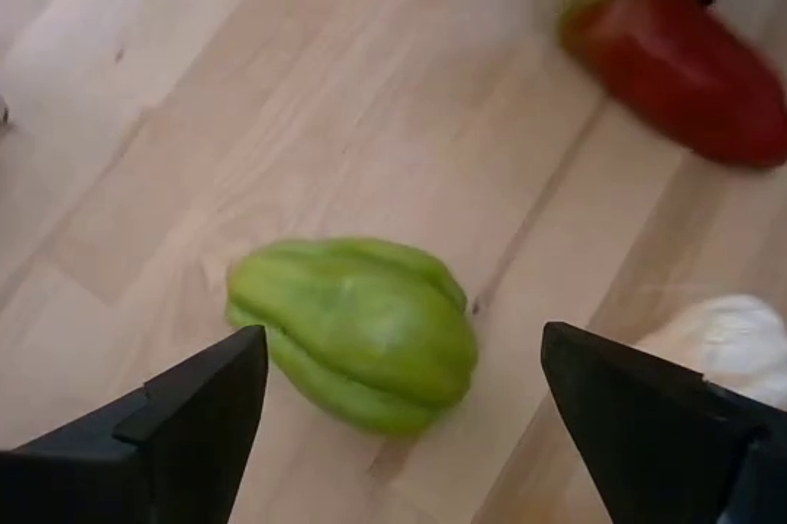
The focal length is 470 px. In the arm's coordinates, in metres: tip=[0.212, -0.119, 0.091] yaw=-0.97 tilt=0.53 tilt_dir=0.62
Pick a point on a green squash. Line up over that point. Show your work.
Green squash: at (357, 334)
Where the gripper would land: (390, 350)
Error right in the picture ≈ -0.010 m
Error up in the picture ≈ 0.006 m
Picture right, in the arm's axes = (cos(yaw), sin(yaw)) = (cos(-0.97), sin(-0.97)) = (0.565, -0.825)
Picture up, in the arm's axes = (-sin(yaw), cos(yaw)) = (0.825, 0.565)
Move = error right * picture right + error up * picture up = -0.010 * (0.565, -0.825) + 0.006 * (0.825, 0.565) = (-0.001, 0.012) m
Target = tip + move = (0.212, -0.119) + (-0.001, 0.012) = (0.211, -0.107) m
Length of the move = sqrt((-0.001)^2 + 0.012^2) = 0.012 m
Lined up to begin with (within 0.02 m)? 0.012 < 0.02, so yes
